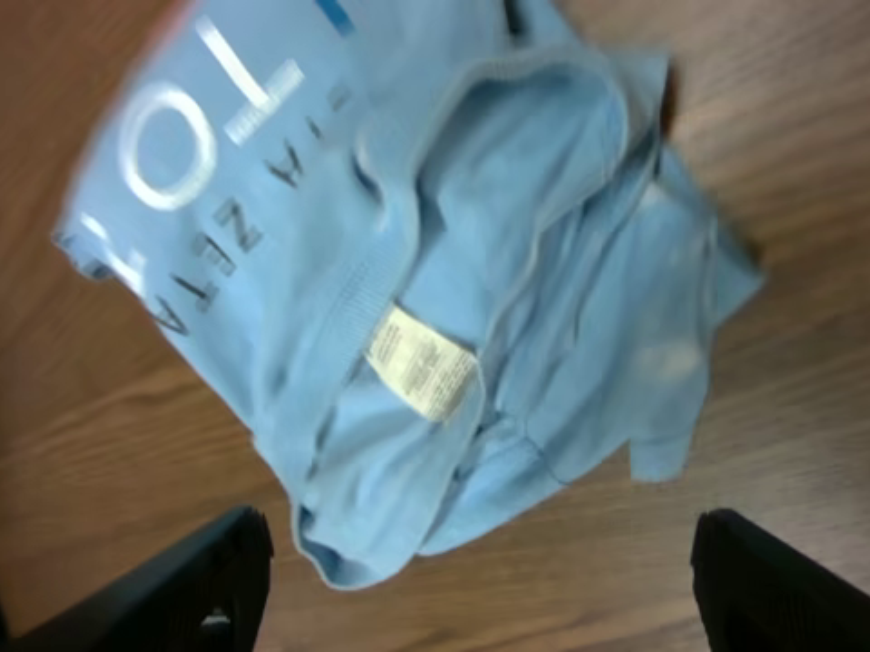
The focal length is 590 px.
Let me know the length of the small white label. Answer in cm.
=> 3.3 centimeters.
Check whether the width of the small white label is under 5.4 centimeters.
=> Yes.
what depth is the cloth at
Answer in cm.
=> 17.2 centimeters.
